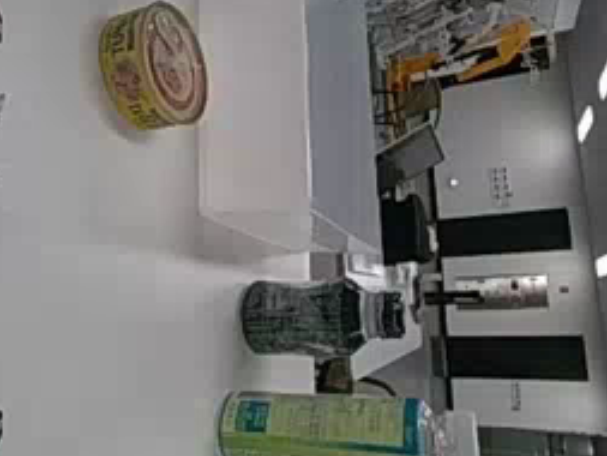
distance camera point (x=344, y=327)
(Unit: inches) 16.5 inches.
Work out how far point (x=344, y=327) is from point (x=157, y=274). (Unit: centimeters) 16.2 centimeters.
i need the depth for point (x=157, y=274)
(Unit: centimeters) 33.2 centimeters.
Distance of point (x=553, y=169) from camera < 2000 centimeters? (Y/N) Y.
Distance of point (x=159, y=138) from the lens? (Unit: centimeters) 34.7 centimeters.
